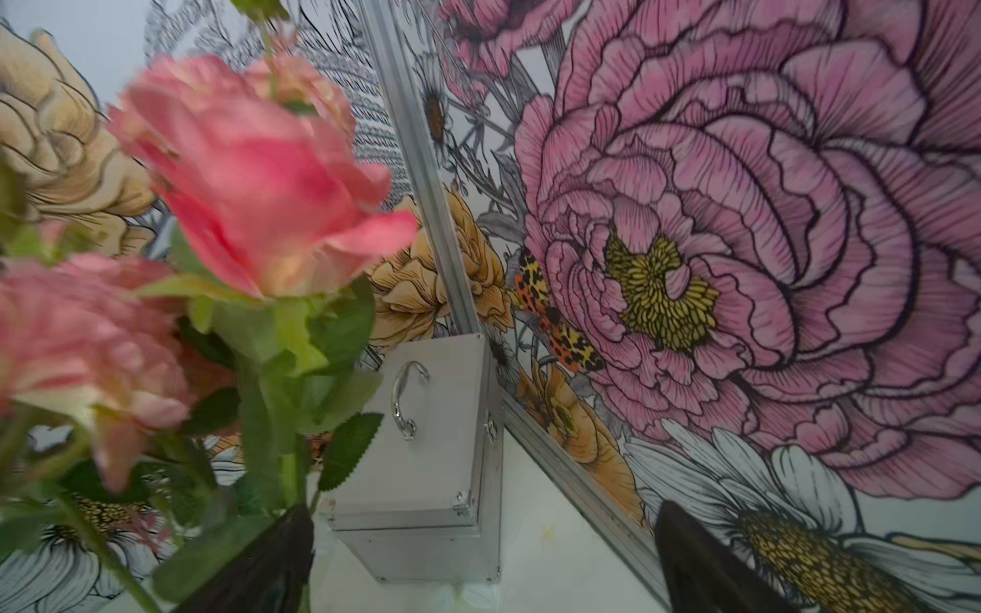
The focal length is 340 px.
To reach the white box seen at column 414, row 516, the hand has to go left.
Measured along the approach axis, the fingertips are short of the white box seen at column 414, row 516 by 152 millimeters.
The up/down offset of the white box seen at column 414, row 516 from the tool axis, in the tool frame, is 214 millimeters down.
